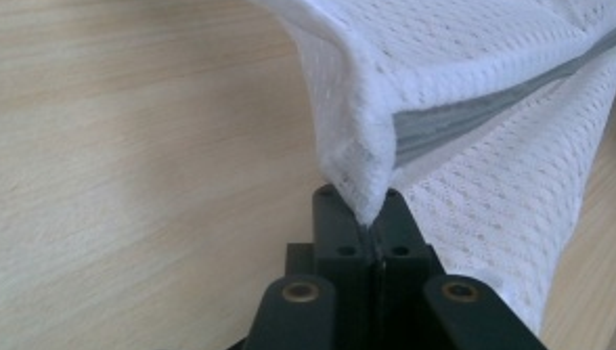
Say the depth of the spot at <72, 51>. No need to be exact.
About 13 centimetres
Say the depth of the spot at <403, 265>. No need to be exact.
About 8 centimetres
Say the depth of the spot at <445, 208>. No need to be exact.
About 15 centimetres
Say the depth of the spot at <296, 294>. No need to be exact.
About 7 centimetres
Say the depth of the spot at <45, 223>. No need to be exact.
About 11 centimetres
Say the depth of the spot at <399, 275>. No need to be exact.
About 8 centimetres
